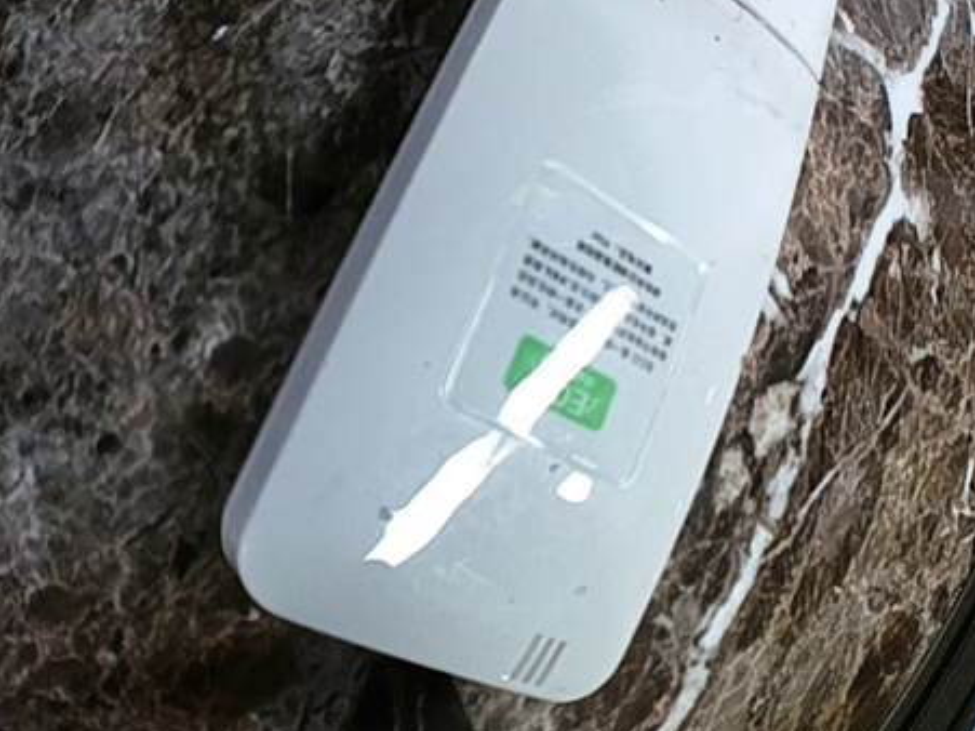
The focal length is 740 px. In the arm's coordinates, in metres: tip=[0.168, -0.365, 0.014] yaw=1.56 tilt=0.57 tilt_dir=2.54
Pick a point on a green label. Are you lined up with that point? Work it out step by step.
Green label: pixel (586, 401)
Where the gripper would land: (401, 677)
Error right in the image ≈ 0.017 m
Error up in the image ≈ 0.041 m
Image right, in the arm's axes = (cos(yaw), sin(yaw)) = (cos(1.56), sin(1.56)) = (0.011, 1.000)
Image up, in the arm's axes = (-sin(yaw), cos(yaw)) = (-1.000, 0.011)
Move = error right · image right + error up · image up = 0.017 · (0.011, 1.000) + 0.041 · (-1.000, 0.011) = (-0.041, 0.017) m
New position = tip + move = (0.168, -0.365) + (-0.041, 0.017) = (0.127, -0.348) m
Length of the move = √((-0.041)² + 0.017²) = 0.044 m
Lined up (within 0.02 m)? 0.044 ≥ 0.02, so no
